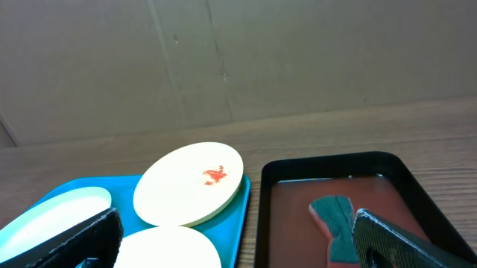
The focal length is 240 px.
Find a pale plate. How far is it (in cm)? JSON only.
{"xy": [181, 197], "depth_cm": 39.0}
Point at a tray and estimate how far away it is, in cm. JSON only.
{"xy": [222, 227], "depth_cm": 32.9}
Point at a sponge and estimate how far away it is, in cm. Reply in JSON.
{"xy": [330, 208], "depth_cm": 28.5}
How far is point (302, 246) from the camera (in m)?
0.275
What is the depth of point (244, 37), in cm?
56.0
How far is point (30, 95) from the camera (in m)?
0.751
